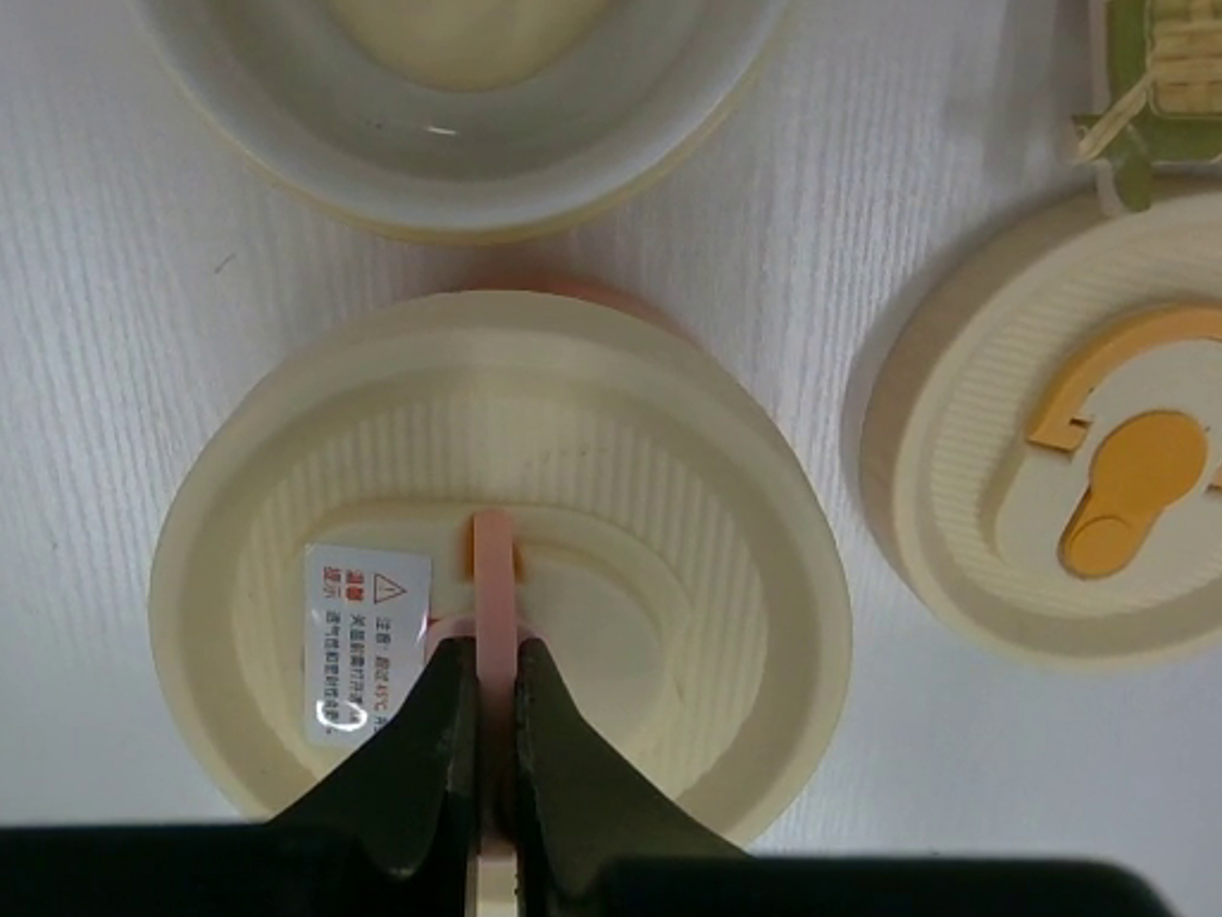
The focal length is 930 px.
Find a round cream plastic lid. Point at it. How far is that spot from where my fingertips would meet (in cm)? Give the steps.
Where the fingertips would meet: pixel (492, 652), depth: about 14.9 cm
Round cream plastic lid: pixel (1049, 448), depth: about 20.9 cm
Forward = object depth - fingertip depth = 20.9 - 14.9 = 6.0 cm
Right of the fingertips: about 12.7 cm
Down from the fingertips: about -3.8 cm
Distance = sqrt(forward^2 + right^2 + down^2) = sqrt(6.0^2 + 12.7^2 + (-3.8)^2) = 14.6 cm
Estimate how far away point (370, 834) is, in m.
0.072
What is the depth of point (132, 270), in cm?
21.4
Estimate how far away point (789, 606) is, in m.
0.148
